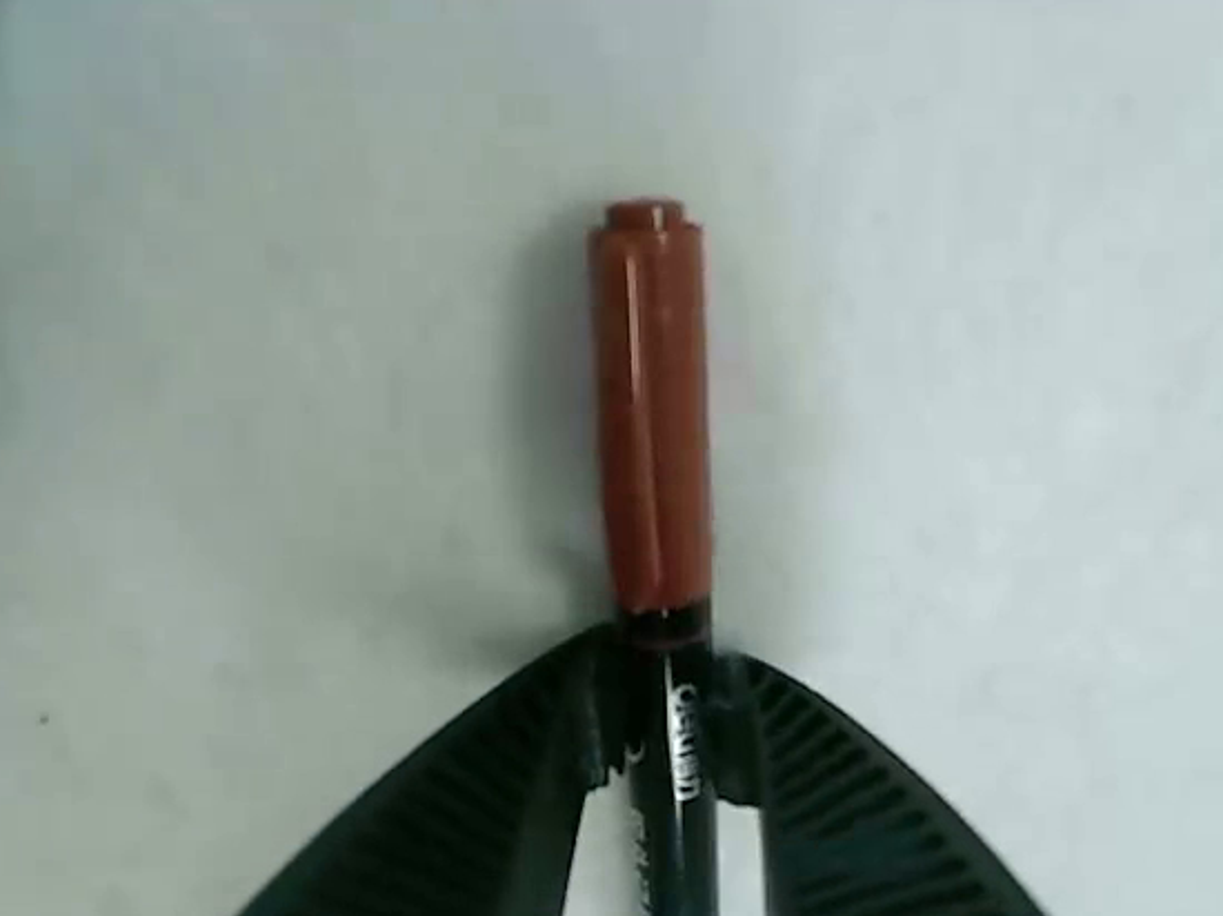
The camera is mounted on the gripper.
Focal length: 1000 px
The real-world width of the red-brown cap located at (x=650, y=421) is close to 1.3 centimeters.
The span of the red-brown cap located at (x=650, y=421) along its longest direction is 5.0 centimeters.
